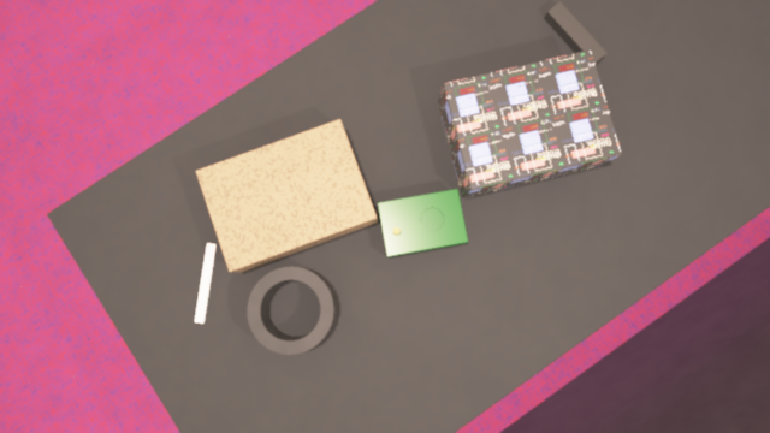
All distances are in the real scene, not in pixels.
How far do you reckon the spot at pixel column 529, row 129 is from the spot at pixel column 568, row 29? 182 mm
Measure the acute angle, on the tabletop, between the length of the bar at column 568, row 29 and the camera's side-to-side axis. 51 degrees
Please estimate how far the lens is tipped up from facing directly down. 6 degrees
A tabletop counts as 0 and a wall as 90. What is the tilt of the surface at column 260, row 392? 0 degrees
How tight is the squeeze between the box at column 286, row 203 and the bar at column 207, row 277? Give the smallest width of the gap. 21 mm
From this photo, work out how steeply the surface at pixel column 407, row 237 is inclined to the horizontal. 0 degrees
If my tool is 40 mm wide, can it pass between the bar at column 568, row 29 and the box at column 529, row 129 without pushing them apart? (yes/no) No
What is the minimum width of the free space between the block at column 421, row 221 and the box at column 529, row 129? 10 mm
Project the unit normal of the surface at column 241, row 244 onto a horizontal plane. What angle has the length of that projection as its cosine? 90 degrees
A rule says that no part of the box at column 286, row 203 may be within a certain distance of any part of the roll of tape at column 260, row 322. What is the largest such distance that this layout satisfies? 16 mm
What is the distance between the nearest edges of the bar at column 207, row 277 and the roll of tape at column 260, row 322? 67 mm
